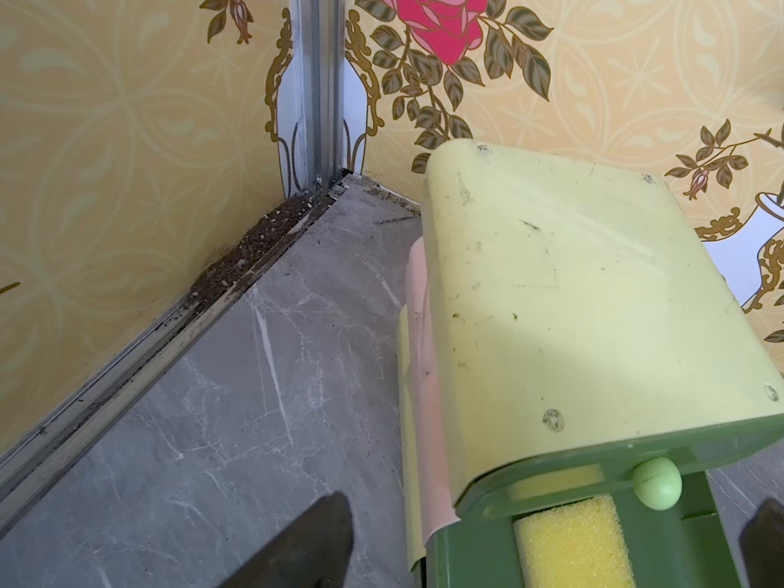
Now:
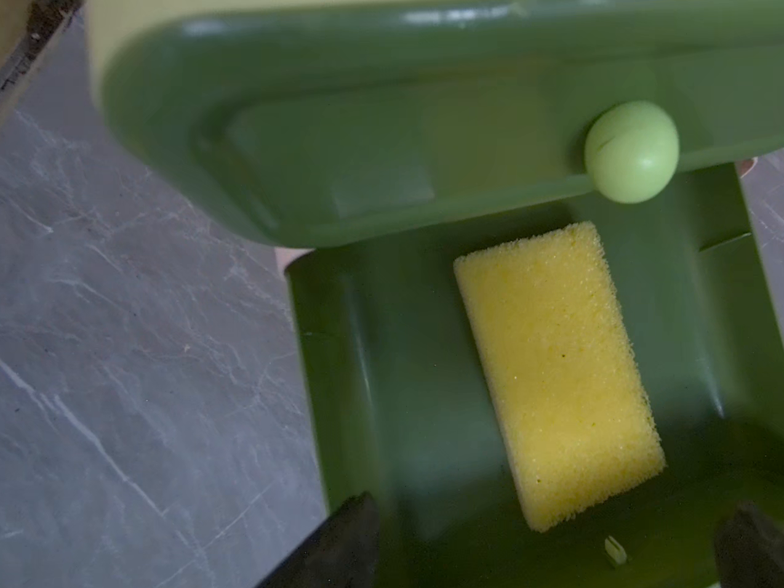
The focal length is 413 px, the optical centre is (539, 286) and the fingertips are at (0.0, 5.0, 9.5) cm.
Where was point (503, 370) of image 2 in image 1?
out of view
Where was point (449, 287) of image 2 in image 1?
[511, 540]
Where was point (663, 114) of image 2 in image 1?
[672, 464]
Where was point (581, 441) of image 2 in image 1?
out of view
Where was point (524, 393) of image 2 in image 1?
out of view
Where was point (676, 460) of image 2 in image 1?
out of view
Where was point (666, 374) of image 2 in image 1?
out of view
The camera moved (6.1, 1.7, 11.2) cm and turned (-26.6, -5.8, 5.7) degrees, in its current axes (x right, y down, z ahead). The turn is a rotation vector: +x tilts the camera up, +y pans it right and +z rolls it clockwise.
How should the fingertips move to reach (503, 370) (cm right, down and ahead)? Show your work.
Same point in image 1: out of view, so can't triangulate
Estimated depth ≈ 18.3 cm
Right of the camera ≈ -1.6 cm
Down from the camera ≈ 3.5 cm
From the fingertips = (right, down, depth) − fingertips = (-1.6, 3.5, 18.3) − (0.0, 5.0, 9.5) = (-1.6, -1.5, 8.8) cm
Between the fingers? no
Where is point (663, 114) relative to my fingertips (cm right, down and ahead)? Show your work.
Same point in image 1: (672, 464)
Lens distortion: small, but non-square pixels can throw off triangulation
Estimated depth ≈ 10.0 cm
Right of the camera ≈ 3.0 cm
Down from the camera ≈ -3.9 cm
From the fingertips = (right, down, depth) − fingertips = (3.0, -3.9, 10.0) − (0.0, 5.0, 9.5) = (3.0, -8.9, 0.5) cm
Between the fingers? no
